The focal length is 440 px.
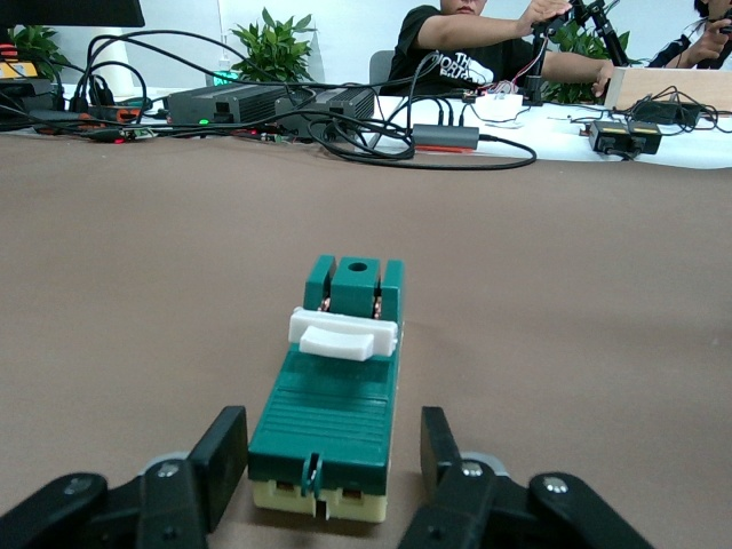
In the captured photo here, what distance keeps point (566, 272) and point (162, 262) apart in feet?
0.915

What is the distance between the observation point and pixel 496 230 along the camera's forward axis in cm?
36.9

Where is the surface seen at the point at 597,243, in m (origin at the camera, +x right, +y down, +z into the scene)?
(0.181, -0.029, 0.349)

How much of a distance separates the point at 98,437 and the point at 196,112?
63.1cm

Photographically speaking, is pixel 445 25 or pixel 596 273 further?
pixel 445 25

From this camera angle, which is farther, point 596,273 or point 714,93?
point 714,93

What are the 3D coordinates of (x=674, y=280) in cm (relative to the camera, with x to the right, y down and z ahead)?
(20.7, 0.1, 29.8)

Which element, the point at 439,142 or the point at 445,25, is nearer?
the point at 439,142

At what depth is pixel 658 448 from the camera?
0.573ft

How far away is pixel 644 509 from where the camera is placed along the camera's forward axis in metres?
0.152

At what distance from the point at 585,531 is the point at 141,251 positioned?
32.0 cm

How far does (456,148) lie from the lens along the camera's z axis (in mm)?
632

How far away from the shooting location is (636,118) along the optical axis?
923 millimetres

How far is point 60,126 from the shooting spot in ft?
2.118

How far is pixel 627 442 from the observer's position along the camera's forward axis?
0.177m

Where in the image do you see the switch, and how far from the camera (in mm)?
(335, 395), 155 mm

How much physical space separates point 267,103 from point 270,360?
2.161ft

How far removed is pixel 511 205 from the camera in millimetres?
424
